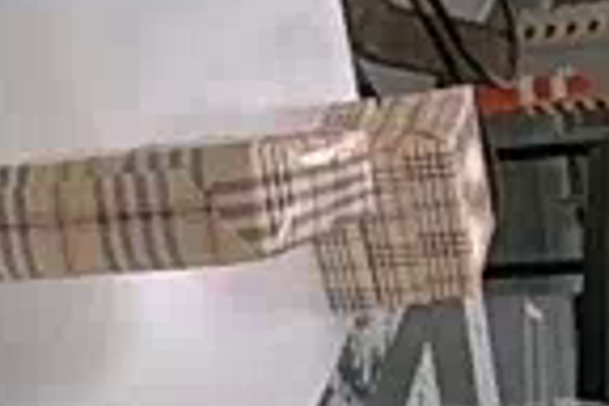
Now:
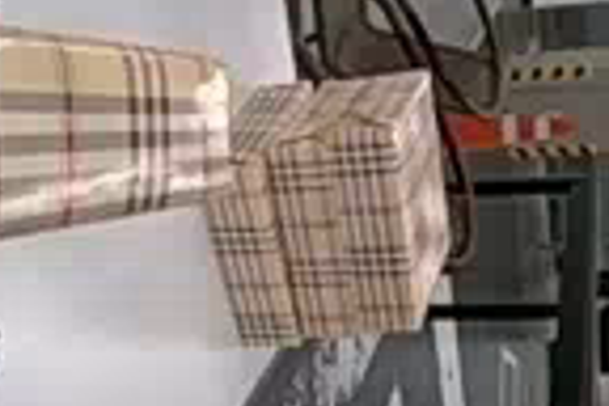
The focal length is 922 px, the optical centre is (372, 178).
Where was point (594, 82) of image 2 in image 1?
[608, 36]
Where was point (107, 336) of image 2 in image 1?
[249, 313]
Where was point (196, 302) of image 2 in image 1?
[301, 283]
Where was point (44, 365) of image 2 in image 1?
[215, 337]
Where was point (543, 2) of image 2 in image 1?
out of view
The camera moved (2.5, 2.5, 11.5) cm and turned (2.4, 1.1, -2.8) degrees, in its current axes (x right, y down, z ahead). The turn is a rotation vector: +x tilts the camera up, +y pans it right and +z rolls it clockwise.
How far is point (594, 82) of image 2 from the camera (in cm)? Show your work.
In image 1: (608, 36)
Lens distortion: small
With the camera's turn undone = (608, 36) rotated by (-2.4, -1.1, 2.8) degrees = (594, 87)
Parallax in y = 87 − 82 = 5 px, too small to triangulate
Depth ≈ 631.9 cm
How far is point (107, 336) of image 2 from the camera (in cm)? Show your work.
In image 1: (249, 313)
Lens distortion: small
With the camera's turn undone = (249, 313) rotated by (-2.4, -1.1, 2.8) degrees = (223, 346)
Parallax in x = 223 − 107 = 116 px
Pixels from centre = 223 − 372 = -149 px
Depth = (focal length × move right − pixels from centre × move ahead) ÷ parallax = (922 × 2.5 − (-149) × 11.5) ÷ 116 = (2305 − (-1713.5)) ÷ 116 = 4018.5 ÷ 116 = 34.6 cm
